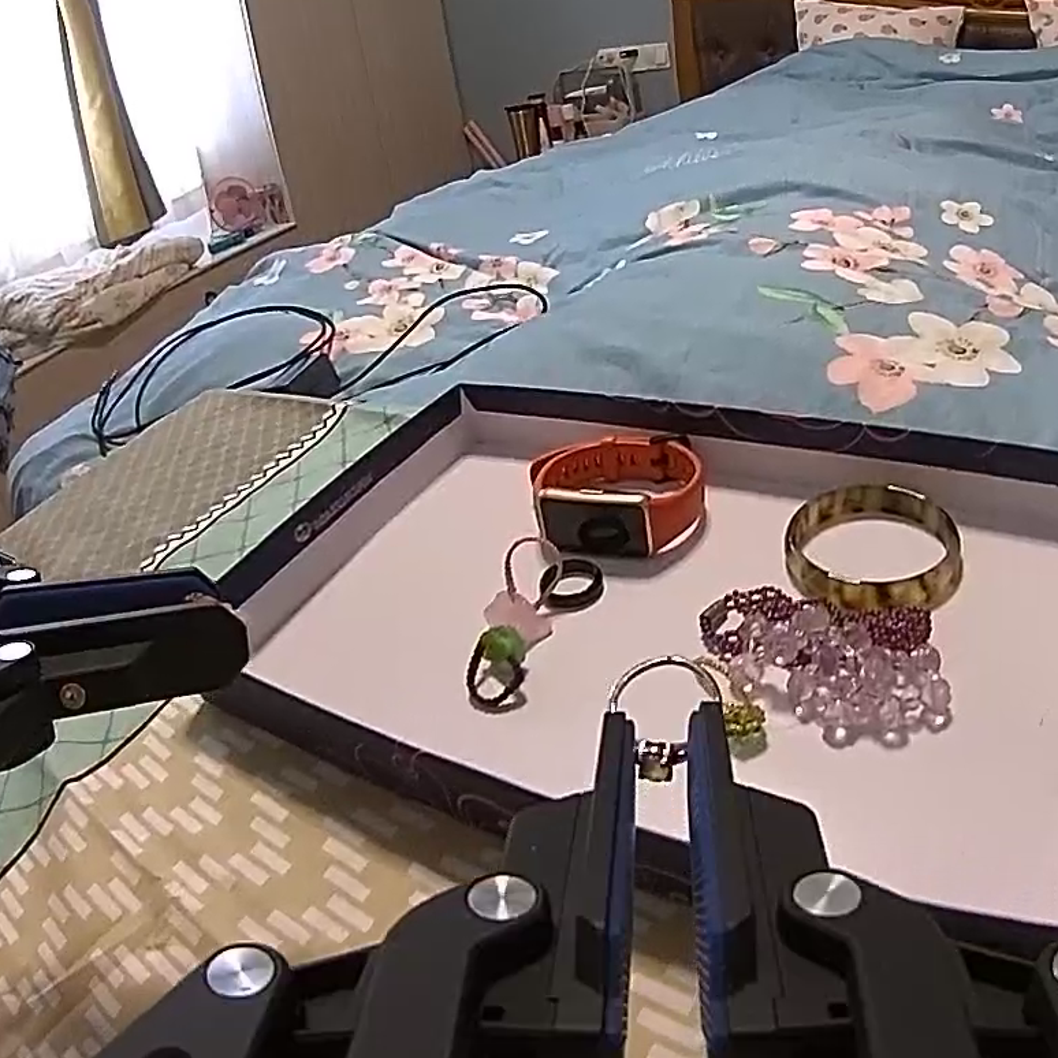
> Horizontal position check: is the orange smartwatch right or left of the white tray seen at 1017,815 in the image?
left
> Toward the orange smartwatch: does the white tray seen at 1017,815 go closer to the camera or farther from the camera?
farther
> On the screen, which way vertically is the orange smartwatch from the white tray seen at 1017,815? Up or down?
up
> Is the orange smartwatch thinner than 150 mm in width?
yes
